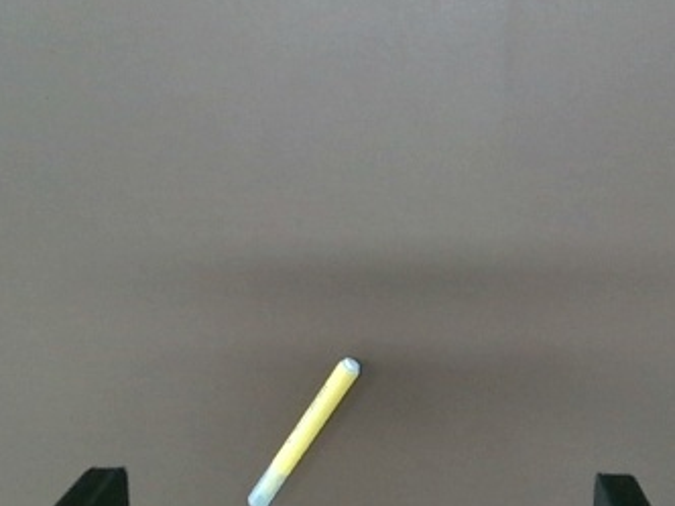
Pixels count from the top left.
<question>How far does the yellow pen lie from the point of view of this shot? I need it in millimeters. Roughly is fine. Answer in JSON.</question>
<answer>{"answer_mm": 577}</answer>
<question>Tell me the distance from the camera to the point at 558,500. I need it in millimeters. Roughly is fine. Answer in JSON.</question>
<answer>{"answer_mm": 576}</answer>
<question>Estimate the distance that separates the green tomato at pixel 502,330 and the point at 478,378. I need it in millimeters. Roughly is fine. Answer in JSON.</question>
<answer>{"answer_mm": null}</answer>
